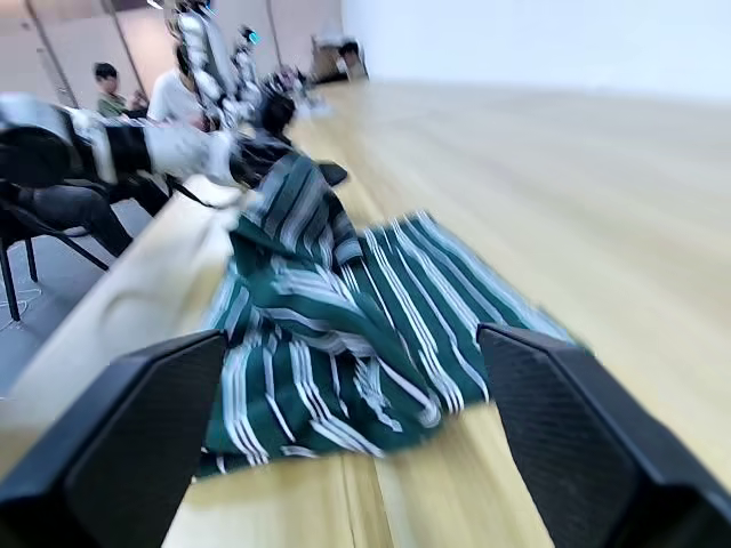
In this photo, does the spot at column 133, row 359 lie less than 10cm from the point the shot was taken from? Reply YES or NO. YES
Can you tell how far the spot at column 684, row 410 is from the camera? 17.0cm
How far from the camera would you say the spot at column 547, row 372 is? 6.7cm
